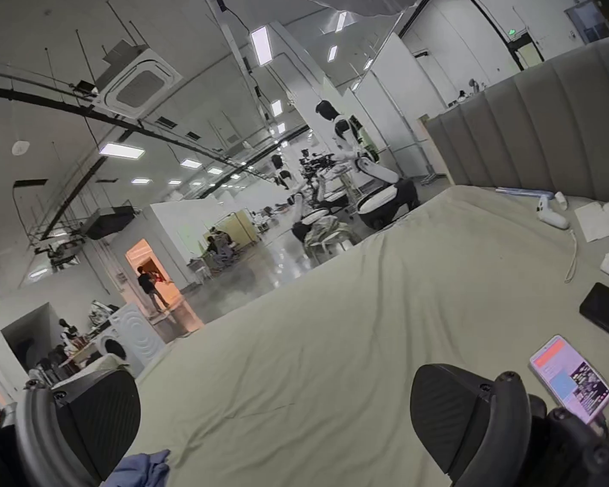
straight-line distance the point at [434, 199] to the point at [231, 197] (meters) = 8.21
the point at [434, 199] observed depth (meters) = 1.11
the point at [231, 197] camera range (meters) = 8.49
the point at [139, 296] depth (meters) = 6.89
